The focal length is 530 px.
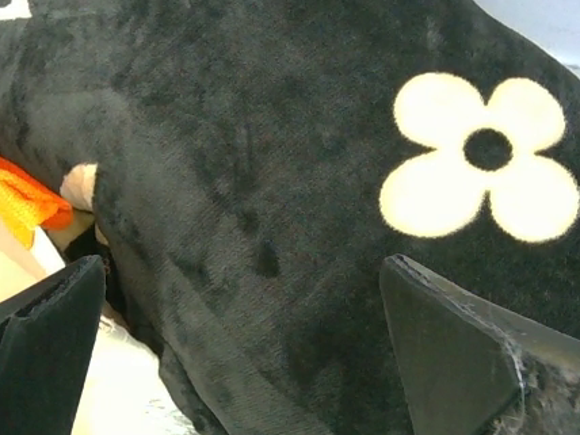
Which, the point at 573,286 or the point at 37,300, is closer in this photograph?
the point at 37,300

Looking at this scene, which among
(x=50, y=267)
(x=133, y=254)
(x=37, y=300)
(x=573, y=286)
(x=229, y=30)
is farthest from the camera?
(x=133, y=254)

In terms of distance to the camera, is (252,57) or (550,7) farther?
(550,7)

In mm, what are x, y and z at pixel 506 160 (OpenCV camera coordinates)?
(109, -29, 277)

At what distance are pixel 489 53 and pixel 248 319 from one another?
200 mm

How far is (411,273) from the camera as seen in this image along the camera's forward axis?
127 mm

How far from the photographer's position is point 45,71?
31.1 centimetres

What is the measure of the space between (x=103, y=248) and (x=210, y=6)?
7.82 inches

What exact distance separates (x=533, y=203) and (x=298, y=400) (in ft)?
0.52

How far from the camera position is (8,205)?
23.2cm

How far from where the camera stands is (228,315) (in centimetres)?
29.7

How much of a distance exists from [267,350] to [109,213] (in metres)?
0.13

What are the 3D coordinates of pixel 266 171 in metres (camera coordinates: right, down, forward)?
(-0.013, -0.024, 0.277)

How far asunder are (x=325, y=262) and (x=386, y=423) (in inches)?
3.43

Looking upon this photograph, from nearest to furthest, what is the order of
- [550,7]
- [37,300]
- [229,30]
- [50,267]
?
[37,300], [50,267], [229,30], [550,7]

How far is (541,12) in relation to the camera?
1.921 feet

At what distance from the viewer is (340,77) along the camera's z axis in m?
0.28

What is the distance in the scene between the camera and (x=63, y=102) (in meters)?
0.31

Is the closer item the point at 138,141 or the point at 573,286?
the point at 573,286

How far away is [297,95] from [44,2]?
0.571ft

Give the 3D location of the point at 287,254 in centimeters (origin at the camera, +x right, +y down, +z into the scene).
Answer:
(-0.2, 1.9, 27.6)

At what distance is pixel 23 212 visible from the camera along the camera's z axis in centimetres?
23.1

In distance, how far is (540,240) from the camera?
268 millimetres
